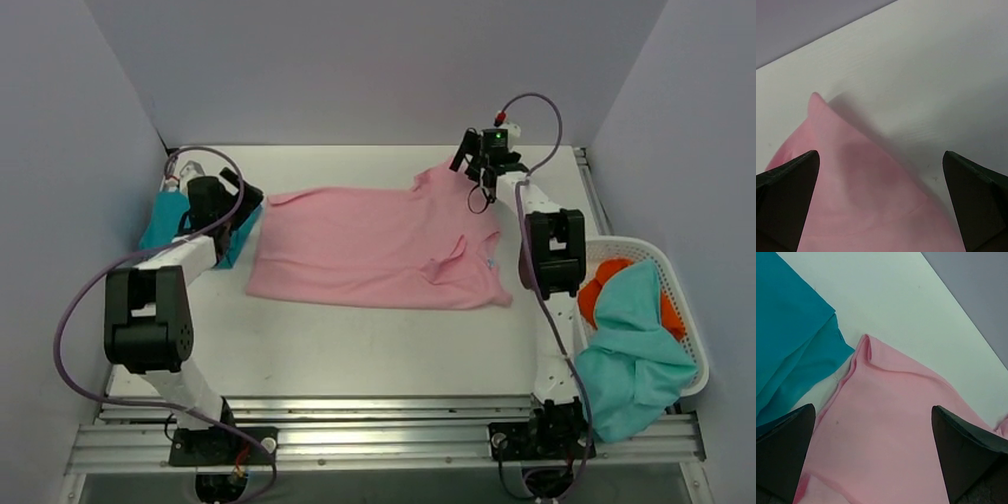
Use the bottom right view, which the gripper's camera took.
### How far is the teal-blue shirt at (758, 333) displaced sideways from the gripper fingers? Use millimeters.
99 millimeters left

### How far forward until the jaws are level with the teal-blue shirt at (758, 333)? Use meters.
approximately 0.063 meters

